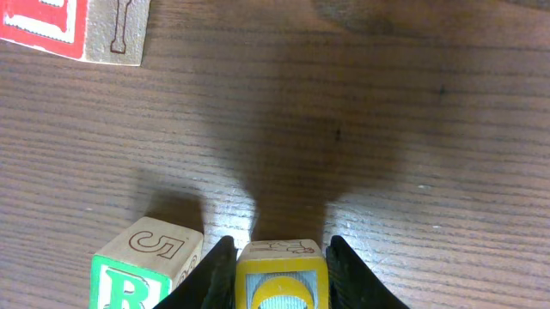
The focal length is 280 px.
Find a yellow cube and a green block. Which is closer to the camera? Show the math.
Yellow cube: pixel (281, 281), depth ≈ 7.7 cm
Green block: pixel (129, 287), depth ≈ 9.8 cm
Comparison: 7.7 < 9.8
Closer: yellow cube
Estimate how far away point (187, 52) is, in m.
0.106
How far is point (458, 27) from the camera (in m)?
0.092
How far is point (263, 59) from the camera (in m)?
0.103
